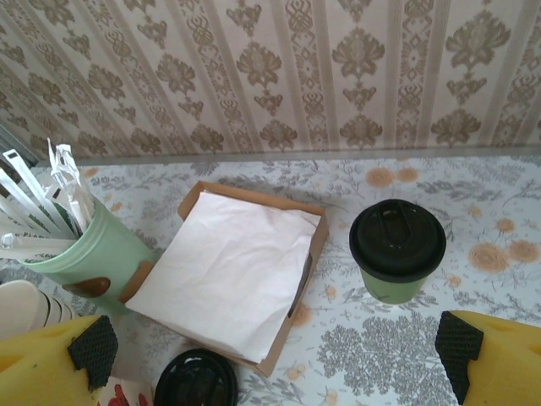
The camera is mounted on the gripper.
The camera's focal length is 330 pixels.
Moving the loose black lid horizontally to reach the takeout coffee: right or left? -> right
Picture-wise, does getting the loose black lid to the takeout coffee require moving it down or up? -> up
